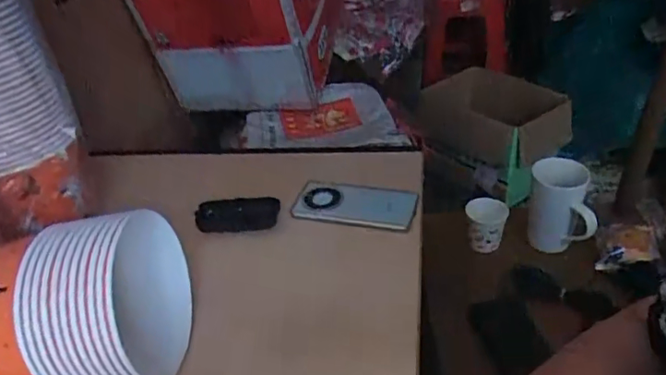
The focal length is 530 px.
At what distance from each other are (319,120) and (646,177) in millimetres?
682

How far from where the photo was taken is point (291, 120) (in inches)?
48.73

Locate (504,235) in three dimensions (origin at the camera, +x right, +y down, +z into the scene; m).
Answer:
(0.293, 0.081, 0.910)

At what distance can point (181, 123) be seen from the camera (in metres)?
1.27

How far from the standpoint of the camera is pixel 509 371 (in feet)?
2.69

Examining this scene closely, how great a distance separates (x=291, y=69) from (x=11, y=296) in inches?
32.25

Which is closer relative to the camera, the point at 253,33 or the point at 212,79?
the point at 253,33

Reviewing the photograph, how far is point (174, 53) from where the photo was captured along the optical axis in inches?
49.84

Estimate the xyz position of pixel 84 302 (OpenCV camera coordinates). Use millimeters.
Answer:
(-208, 96, 444)

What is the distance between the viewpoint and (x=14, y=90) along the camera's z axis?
1.979 feet

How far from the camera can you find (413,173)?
0.91 metres

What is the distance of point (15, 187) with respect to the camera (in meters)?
0.63

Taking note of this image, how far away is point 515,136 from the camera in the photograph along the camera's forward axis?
1.70m

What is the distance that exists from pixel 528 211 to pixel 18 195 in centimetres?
74.6

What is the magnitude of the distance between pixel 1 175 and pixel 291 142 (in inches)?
28.22

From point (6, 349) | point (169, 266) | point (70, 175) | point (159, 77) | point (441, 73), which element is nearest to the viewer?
point (6, 349)

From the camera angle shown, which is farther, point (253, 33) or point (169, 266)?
point (253, 33)

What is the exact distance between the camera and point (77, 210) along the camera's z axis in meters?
0.70

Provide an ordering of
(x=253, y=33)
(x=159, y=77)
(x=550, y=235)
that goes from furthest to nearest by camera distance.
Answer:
(x=159, y=77), (x=253, y=33), (x=550, y=235)

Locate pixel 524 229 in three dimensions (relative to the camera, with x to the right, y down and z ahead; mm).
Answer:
(326, 71, 903)

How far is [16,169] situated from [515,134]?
1.44 meters

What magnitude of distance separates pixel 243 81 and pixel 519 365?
854 mm

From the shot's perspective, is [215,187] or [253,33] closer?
[215,187]
